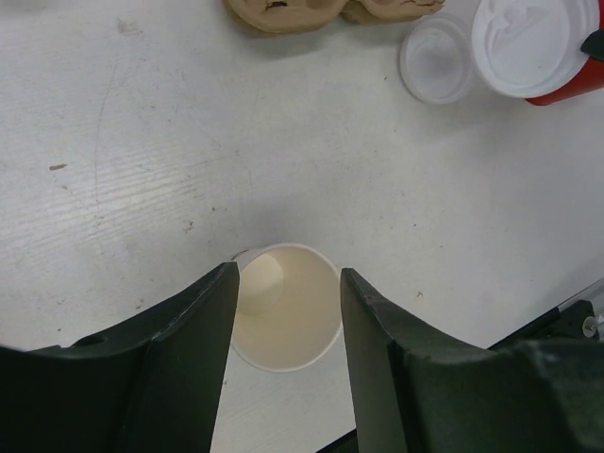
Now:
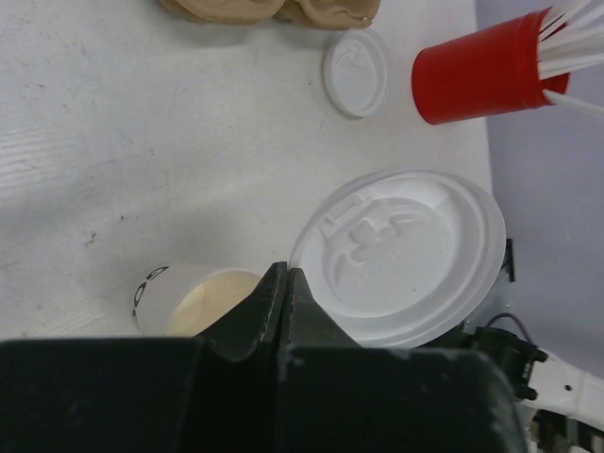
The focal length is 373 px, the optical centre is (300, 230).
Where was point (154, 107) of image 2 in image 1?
[238, 114]
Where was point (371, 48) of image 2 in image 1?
[452, 33]
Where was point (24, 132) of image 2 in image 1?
[141, 143]
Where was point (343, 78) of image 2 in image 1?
[422, 68]
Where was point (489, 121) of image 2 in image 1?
out of view
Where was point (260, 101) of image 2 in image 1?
[334, 100]
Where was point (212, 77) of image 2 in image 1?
[288, 84]
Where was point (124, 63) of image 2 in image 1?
[213, 81]
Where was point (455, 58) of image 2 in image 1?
hidden
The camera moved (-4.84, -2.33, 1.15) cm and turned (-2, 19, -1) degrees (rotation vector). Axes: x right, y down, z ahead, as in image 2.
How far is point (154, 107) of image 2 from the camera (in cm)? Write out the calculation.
Match in image 1: (238, 114)
Lens distortion: small
With the camera's turn undone = (238, 114) rotated by (2, -19, 1) degrees = (99, 82)
Parallax in x = 99 - 154 = -55 px
Pixels from centre = 99 - 300 = -201 px
Depth = (focal length · move right - pixels from centre · move ahead) / parallax = (373 · (-4.84) - (-201) · 1.15) / (-55) = (-1805.32 - (-231.15)) / (-55) = -1574.17 / (-55) = 28.6 cm
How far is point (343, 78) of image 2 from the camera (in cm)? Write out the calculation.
Match in image 1: (422, 68)
Lens distortion: small
With the camera's turn undone = (422, 68) rotated by (2, -19, 1) degrees = (298, 62)
Parallax in x = 298 - 343 = -45 px
Pixels from centre = 298 - 300 = -2 px
Depth = (focal length · move right - pixels from centre · move ahead) / parallax = (373 · (-4.84) - (-2) · 1.15) / (-45) = (-1805.32 - (-2.3)) / (-45) = -1803.02 / (-45) = 40.1 cm
